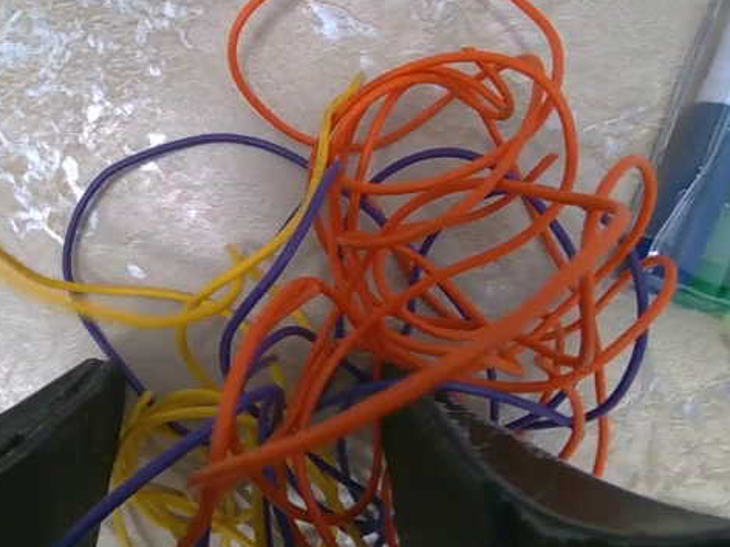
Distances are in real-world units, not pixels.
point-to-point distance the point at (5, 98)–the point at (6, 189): 0.020 m
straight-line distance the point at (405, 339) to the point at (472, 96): 0.054 m
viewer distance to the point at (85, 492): 0.117 m
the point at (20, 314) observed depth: 0.143 m
